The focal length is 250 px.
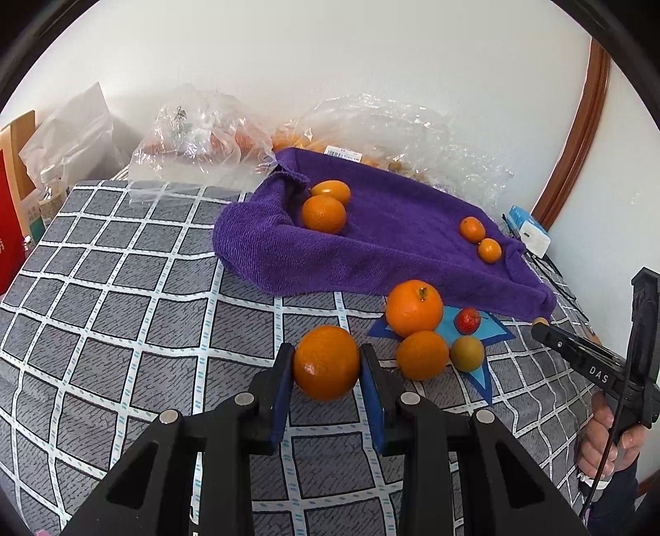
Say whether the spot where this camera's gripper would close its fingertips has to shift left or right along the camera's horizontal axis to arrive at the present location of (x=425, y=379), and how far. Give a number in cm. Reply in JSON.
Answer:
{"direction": "right", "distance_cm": 6.0}

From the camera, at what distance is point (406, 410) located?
0.071 m

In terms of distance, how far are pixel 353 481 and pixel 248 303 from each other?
120 millimetres

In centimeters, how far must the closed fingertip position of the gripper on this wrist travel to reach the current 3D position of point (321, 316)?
3.9

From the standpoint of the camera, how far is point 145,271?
5.84 inches

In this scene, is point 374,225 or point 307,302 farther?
point 374,225

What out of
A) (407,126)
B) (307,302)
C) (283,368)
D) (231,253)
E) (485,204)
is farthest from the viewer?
(485,204)

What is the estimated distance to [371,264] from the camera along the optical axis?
0.174 m

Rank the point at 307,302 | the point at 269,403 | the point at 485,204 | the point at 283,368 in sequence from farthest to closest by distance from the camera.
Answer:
the point at 485,204, the point at 307,302, the point at 283,368, the point at 269,403

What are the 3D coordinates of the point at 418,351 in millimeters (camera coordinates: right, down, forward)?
(53, 37, 136)

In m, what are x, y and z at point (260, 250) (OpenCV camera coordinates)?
(-0.038, -0.021, 0.146)

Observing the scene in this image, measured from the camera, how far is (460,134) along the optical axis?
1.368 ft

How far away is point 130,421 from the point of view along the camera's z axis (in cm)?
8.3

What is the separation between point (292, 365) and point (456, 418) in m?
0.069

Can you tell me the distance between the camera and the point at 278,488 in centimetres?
8.5

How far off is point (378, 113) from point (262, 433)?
17.51 inches

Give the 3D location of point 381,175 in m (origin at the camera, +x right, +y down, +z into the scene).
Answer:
(0.079, -0.156, 0.328)

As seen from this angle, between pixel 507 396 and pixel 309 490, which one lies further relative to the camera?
pixel 507 396

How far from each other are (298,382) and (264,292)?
0.256 ft

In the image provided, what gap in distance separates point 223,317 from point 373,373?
0.311 feet

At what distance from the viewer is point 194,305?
0.142 meters

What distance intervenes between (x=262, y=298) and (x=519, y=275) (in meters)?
0.323

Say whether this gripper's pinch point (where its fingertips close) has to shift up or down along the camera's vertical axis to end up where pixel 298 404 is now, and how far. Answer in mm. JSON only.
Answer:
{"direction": "down", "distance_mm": 26}

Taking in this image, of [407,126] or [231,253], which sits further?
[407,126]

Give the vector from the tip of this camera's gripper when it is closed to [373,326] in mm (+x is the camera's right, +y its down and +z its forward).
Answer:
(34, -7, 41)

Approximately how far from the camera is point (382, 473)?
0.101 meters

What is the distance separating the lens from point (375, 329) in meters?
0.170
